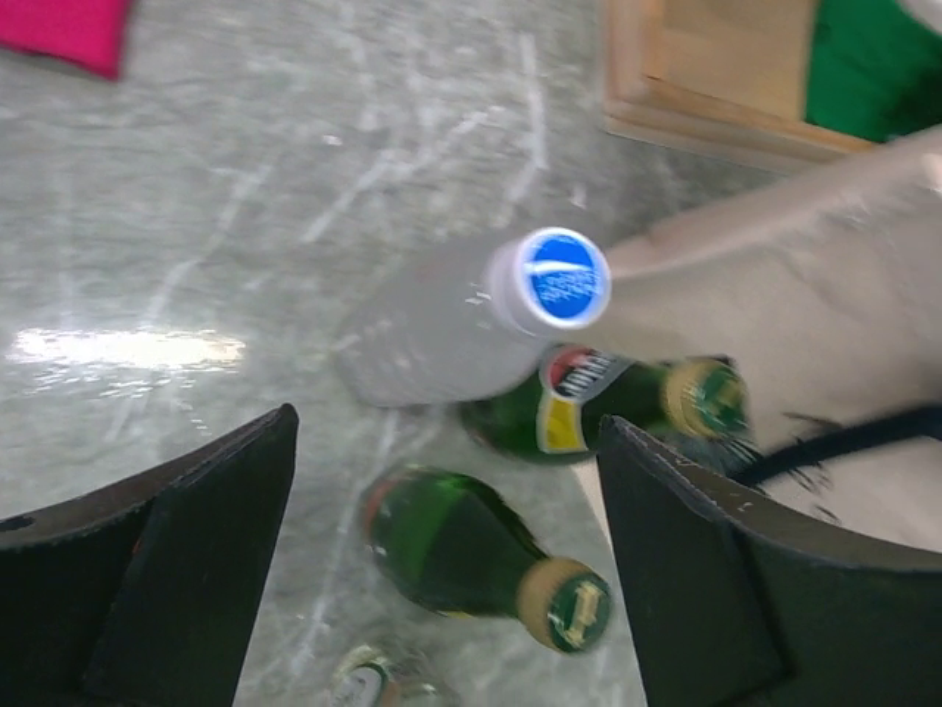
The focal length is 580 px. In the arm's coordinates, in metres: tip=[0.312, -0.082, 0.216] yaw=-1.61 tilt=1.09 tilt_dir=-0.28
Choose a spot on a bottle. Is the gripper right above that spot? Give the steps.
Bottle: pixel (446, 538)
Where the gripper would land: (318, 436)
Error right in the picture ~ 0.037 m
Error up in the picture ~ -0.044 m
Picture right, in the arm's axes = (cos(yaw), sin(yaw)) = (cos(-1.61), sin(-1.61)) = (-0.039, -0.999)
Picture up, in the arm's axes = (-sin(yaw), cos(yaw)) = (0.999, -0.039)
Move = error right * picture right + error up * picture up = 0.037 * (-0.039, -0.999) + (-0.044) * (0.999, -0.039) = (-0.045, -0.035) m
New position = tip + move = (0.312, -0.082) + (-0.045, -0.035) = (0.267, -0.117) m
Distance to move = sqrt((-0.045)**2 + (-0.035)**2) = 0.057 m
Lined up (within 0.02 m)? 0.057 >= 0.02, so no
